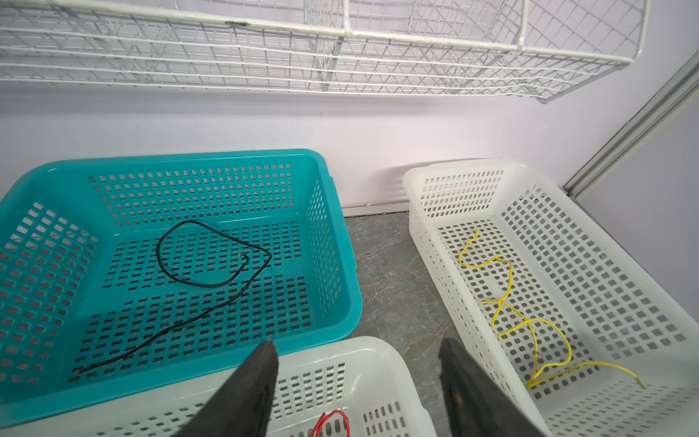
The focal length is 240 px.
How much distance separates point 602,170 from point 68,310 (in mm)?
950

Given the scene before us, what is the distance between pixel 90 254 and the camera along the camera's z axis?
325mm

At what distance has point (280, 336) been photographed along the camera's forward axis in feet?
1.00

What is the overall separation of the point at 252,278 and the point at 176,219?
0.15 m

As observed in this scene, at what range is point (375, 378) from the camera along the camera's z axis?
0.724 feet

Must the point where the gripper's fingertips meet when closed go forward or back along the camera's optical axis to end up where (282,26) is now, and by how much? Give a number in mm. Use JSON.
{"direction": "forward", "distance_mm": 20}

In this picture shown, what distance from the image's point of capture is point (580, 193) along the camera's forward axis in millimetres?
602

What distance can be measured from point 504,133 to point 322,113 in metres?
0.34

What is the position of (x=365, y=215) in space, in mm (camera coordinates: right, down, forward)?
(22, 0, 467)

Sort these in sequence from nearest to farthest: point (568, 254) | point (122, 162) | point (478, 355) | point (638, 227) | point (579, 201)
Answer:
point (478, 355) → point (122, 162) → point (568, 254) → point (638, 227) → point (579, 201)

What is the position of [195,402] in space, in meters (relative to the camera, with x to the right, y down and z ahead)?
(-0.121, 0.134, 0.187)

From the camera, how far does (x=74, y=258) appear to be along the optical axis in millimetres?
303

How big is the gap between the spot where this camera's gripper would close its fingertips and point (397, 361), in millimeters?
144

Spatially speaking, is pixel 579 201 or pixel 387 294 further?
pixel 579 201

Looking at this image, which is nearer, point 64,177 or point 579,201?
point 64,177

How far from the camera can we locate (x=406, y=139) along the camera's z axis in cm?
40.6

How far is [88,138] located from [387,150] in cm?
39.3

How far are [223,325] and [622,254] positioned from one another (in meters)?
0.53

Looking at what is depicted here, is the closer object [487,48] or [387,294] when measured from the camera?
[487,48]

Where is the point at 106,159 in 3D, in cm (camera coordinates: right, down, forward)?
(-31.4, -6.6, 31.0)

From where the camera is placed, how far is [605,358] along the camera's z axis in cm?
33.9

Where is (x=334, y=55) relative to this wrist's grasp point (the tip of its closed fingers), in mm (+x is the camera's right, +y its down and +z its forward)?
(-10, -134, 43)

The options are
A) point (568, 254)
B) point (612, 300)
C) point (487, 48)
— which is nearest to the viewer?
point (487, 48)

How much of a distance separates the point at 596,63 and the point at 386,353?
26.4 cm

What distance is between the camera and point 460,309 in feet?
0.99

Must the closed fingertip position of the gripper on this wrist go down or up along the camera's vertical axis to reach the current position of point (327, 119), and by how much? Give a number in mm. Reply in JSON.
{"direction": "up", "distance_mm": 178}

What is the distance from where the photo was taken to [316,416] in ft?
0.85
